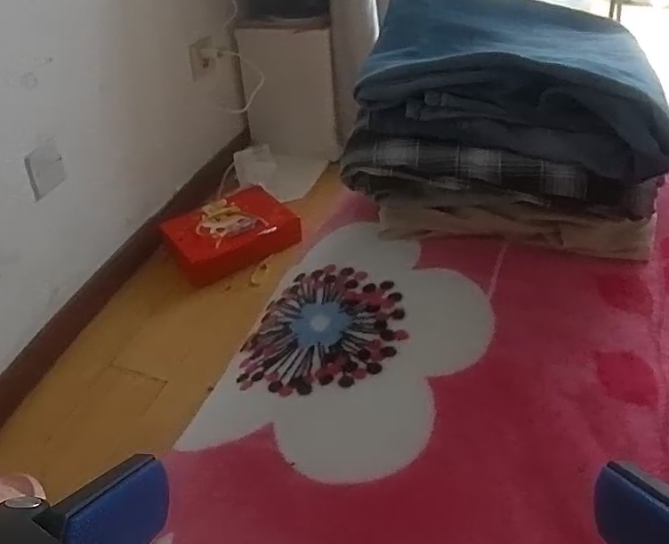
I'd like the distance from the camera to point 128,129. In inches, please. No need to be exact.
50
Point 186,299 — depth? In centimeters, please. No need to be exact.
128
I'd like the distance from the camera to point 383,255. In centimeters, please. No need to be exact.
53
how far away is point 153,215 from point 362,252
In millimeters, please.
971
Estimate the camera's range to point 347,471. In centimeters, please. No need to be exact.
37
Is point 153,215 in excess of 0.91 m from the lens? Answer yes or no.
Yes
